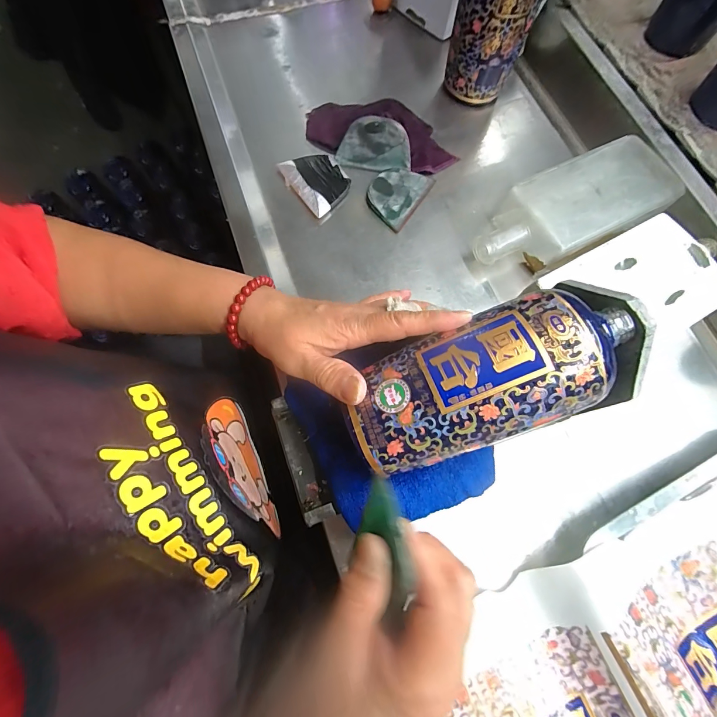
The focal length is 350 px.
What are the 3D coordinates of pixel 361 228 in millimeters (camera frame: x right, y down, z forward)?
(4, -143, 390)

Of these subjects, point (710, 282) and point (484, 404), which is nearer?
point (484, 404)

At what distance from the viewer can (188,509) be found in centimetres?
20.5

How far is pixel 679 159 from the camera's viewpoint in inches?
15.36

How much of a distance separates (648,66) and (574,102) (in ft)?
0.363

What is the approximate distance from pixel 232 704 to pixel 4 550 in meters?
0.146

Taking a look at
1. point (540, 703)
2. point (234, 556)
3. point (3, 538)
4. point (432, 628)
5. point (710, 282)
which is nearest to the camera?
point (3, 538)

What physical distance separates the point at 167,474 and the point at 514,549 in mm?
290

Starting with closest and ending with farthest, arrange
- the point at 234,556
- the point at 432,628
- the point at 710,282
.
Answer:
the point at 432,628 → the point at 234,556 → the point at 710,282

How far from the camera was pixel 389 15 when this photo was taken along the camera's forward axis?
1.668 feet

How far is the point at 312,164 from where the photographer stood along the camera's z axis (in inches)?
16.12

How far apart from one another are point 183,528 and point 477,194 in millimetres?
439

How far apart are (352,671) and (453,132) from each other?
532 mm

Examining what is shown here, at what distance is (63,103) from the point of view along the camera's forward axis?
1.289 meters

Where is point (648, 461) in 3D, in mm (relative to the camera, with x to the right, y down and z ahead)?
(295, 104, 359)

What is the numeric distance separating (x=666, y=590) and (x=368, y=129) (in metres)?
0.524

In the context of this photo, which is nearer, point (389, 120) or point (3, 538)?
point (3, 538)

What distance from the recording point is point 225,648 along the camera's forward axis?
0.199 meters

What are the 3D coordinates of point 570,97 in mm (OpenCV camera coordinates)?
(264, -325, 441)

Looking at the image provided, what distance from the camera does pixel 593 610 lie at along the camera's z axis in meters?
0.264

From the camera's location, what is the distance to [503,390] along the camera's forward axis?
20.5 cm

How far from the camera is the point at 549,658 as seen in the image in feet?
0.892

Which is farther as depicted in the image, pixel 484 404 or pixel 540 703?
pixel 540 703
